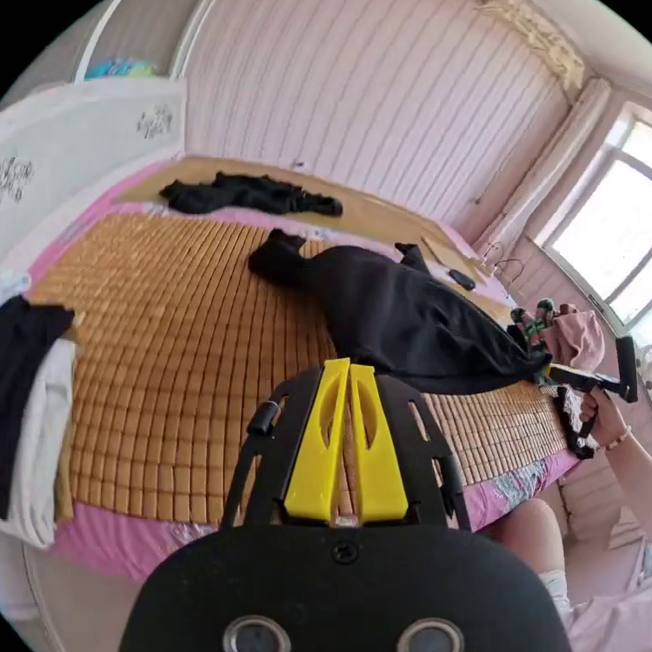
Which is nearest the camera out of the spot at (423, 183) and the spot at (518, 476)?
Answer:
spot at (518, 476)
Which is nearest the camera out of the spot at (186, 362) and the spot at (538, 211)?
Answer:
spot at (186, 362)
Which is nearest the camera out of the spot at (147, 260) and the spot at (507, 188)?
Answer:
spot at (147, 260)
What's the camera depth reading for the spot at (425, 242) in feet? Just the number.
Answer:
4
Give an estimate of the distance between the spot at (147, 260) and the spot at (423, 183). [feet] Just the number.
Answer:
6
